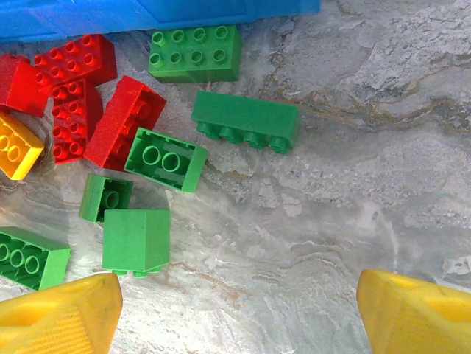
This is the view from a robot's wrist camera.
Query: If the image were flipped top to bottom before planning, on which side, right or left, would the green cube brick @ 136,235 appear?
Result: left
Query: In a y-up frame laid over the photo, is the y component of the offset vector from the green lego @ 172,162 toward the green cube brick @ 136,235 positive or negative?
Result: negative
